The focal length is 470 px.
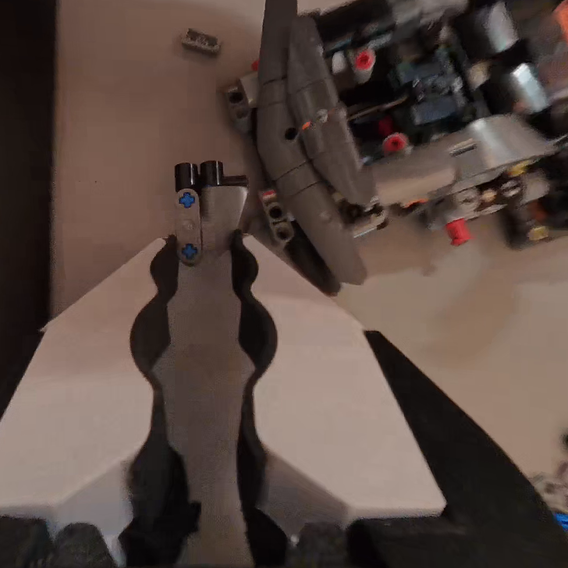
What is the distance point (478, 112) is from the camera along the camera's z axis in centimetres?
16.4

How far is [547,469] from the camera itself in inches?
7.66

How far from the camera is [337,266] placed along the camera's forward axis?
16.2cm

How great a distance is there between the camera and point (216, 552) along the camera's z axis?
0.16 m

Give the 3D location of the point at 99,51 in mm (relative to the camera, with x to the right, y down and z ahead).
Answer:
(-79, -99, 188)

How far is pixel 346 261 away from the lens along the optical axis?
162mm

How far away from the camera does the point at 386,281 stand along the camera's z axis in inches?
7.71

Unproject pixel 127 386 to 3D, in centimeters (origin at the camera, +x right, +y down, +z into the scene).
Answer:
(-2.8, 1.8, 7.8)

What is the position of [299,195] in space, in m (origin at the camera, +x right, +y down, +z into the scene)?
(0.004, -0.031, 0.166)

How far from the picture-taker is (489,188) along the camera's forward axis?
18.1 centimetres

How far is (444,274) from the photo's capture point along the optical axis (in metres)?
0.20

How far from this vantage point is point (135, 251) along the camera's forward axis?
17.6cm

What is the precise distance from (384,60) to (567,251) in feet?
0.36
